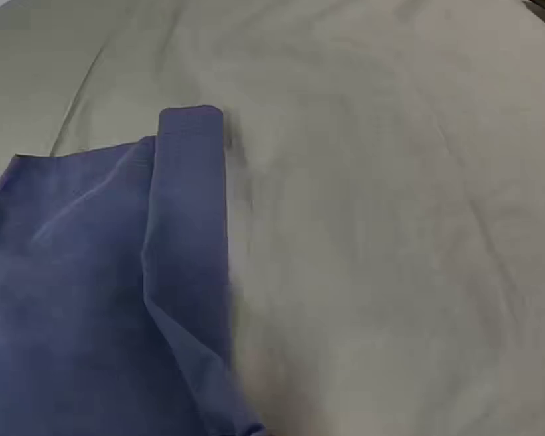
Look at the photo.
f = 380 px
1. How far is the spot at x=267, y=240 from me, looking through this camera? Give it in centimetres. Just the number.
14.8
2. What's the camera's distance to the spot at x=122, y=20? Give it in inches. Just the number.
12.6
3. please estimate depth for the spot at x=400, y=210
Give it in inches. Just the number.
5.9
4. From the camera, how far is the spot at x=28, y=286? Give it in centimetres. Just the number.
14.9
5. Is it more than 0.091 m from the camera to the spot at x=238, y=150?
Yes
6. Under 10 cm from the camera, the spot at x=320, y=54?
No
